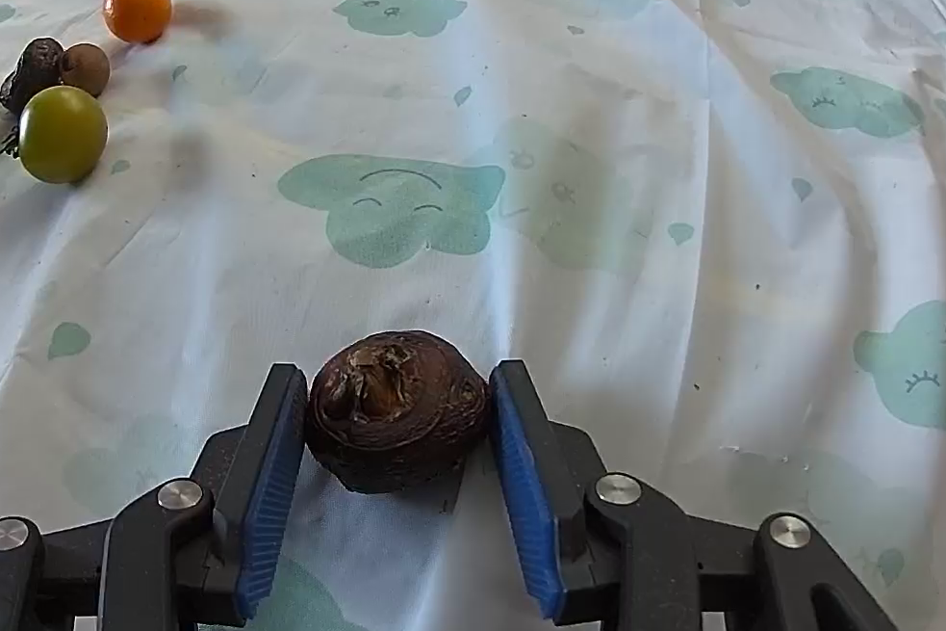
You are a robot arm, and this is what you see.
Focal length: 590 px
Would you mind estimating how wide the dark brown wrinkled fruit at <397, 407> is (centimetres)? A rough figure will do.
That'd be about 4 cm.
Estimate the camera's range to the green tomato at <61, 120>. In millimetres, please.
Maybe 181 mm.
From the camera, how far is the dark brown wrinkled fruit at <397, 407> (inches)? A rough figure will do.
4 in, roughly.
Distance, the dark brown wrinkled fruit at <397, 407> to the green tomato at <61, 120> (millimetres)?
About 156 mm, straight-line.
